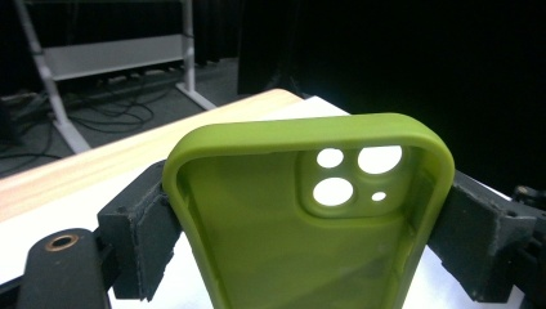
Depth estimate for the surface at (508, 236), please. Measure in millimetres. About 64 millimetres.
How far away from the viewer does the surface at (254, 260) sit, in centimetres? Roughly 9.9 centimetres.
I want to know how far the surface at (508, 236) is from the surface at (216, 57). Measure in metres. Just about 2.548 metres.
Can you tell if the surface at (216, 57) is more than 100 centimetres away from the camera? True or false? True.
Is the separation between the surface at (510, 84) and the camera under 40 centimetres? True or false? False.
